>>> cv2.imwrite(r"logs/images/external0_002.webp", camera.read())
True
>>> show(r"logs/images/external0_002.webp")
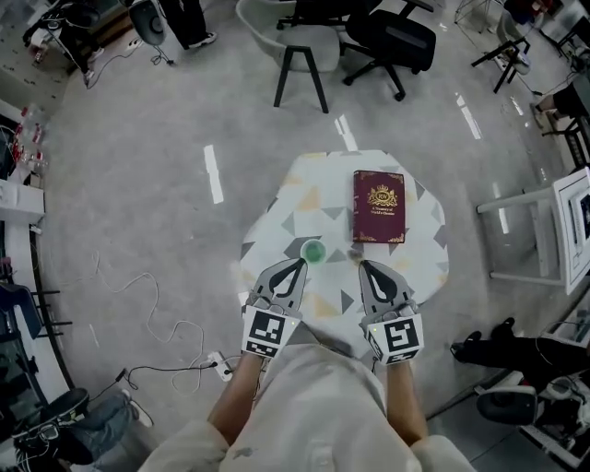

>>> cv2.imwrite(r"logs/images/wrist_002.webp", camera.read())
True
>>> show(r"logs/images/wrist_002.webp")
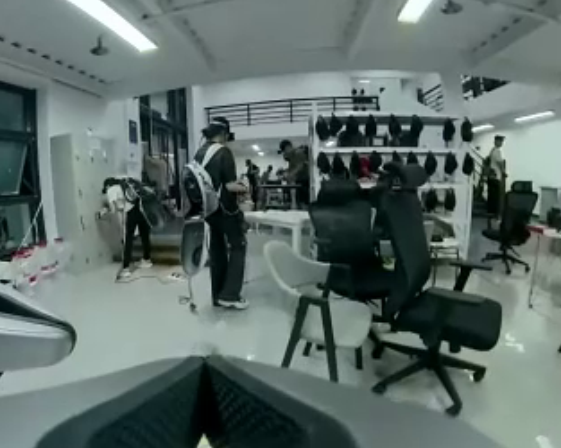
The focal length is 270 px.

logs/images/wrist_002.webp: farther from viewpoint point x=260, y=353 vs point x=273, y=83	Point x=273, y=83
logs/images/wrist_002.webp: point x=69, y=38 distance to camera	2.03 m
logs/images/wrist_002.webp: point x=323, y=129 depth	3.09 m
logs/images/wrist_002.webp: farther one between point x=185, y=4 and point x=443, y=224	Point x=443, y=224
